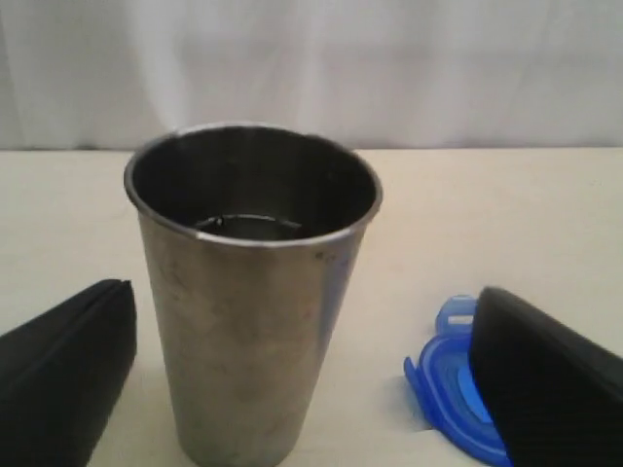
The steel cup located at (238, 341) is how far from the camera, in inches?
6.3 in or so.
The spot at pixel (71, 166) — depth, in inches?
17.7 in, roughly.
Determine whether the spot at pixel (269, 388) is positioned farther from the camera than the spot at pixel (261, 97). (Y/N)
N
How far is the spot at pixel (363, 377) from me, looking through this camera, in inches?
The camera is 11.0 in from the spot at pixel (363, 377).
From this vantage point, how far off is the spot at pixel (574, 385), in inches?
It's about 2.9 in away.
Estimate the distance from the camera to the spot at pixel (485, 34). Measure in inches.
Depth: 20.2 in.
